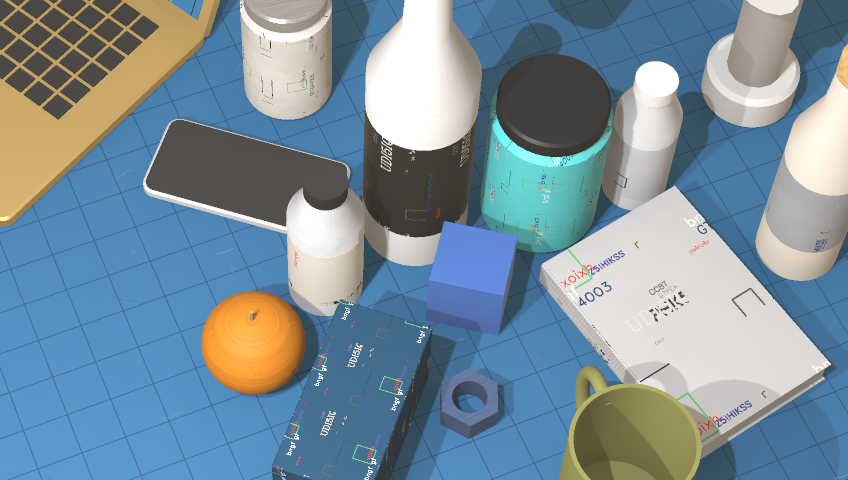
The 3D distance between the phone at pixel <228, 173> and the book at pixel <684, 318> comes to thirty-five centimetres.
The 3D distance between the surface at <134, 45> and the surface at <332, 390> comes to thirty-six centimetres.
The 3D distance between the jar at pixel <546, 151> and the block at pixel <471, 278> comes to ten centimetres.
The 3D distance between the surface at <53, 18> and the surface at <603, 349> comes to forty-nine centimetres.
